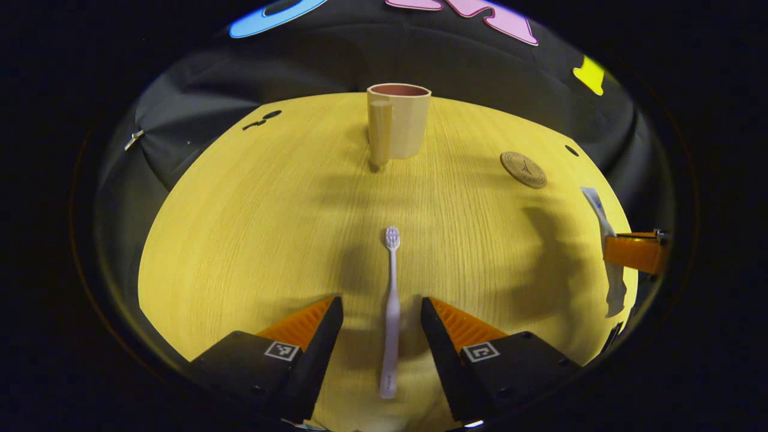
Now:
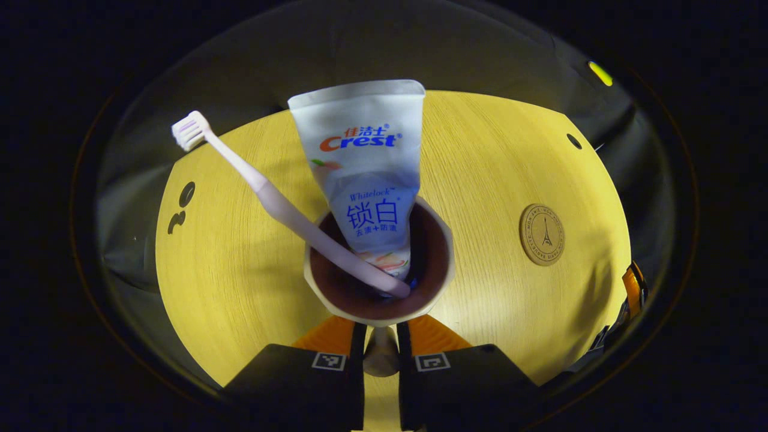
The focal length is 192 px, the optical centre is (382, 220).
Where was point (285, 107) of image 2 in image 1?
[362, 90]
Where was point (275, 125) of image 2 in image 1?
[349, 99]
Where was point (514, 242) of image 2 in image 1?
[495, 162]
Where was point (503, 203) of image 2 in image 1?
[488, 145]
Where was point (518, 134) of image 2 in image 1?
[513, 129]
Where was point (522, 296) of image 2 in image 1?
[507, 195]
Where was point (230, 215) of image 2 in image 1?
[306, 122]
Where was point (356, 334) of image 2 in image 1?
on the gripper
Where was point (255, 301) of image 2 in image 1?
[294, 153]
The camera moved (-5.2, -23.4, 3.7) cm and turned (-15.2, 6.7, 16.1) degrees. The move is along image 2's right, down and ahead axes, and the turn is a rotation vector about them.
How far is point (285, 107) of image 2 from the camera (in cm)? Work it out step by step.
Same point in image 1: (362, 90)
Lens distortion: too large to triangulate
Depth ≈ 24.1 cm
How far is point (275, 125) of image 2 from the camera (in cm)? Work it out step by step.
Same point in image 1: (349, 99)
Lens distortion: too large to triangulate
Depth ≈ 24.3 cm
